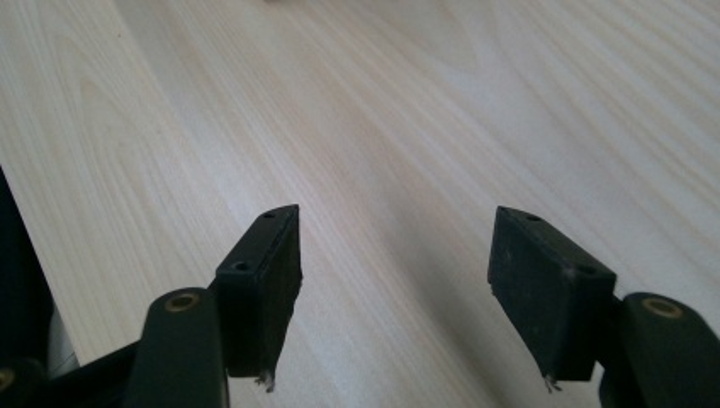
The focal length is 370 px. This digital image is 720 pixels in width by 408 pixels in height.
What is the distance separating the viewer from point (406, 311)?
0.510 feet

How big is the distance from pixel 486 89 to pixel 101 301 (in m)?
0.215

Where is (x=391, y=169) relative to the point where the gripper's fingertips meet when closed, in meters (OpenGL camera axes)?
(0.006, 0.022, -0.055)

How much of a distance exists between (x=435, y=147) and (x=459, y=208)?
0.030m

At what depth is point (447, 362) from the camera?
0.488 ft

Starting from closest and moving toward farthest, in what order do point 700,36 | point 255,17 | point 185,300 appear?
point 185,300
point 700,36
point 255,17

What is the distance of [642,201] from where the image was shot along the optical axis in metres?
0.145

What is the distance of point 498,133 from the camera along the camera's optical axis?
161 millimetres

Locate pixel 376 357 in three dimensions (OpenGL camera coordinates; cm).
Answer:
(0.7, -6.5, -15.5)

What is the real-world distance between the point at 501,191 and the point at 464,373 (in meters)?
0.076

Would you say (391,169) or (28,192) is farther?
(28,192)

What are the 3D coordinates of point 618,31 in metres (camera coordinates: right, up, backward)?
(0.112, 0.075, -0.159)

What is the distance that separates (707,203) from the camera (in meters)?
0.141

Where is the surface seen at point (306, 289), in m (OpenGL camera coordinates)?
(-0.024, -0.039, -0.166)

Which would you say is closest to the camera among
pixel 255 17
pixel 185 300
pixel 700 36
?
pixel 185 300

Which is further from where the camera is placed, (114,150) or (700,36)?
(114,150)

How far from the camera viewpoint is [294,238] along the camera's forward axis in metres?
0.094

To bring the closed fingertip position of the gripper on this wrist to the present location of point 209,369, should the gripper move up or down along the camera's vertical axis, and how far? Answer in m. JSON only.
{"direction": "down", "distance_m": 0.017}

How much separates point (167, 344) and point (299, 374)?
116 mm

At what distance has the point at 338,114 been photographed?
0.178 m

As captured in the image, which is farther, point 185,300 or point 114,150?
point 114,150

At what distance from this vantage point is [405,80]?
0.174 m

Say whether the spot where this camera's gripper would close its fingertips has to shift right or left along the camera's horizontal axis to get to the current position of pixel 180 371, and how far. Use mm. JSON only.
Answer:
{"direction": "left", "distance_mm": 34}

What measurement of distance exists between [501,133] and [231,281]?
0.134 metres

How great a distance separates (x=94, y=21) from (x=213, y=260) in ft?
0.562

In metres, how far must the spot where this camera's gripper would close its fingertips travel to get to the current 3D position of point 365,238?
0.053

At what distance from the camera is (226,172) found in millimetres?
185
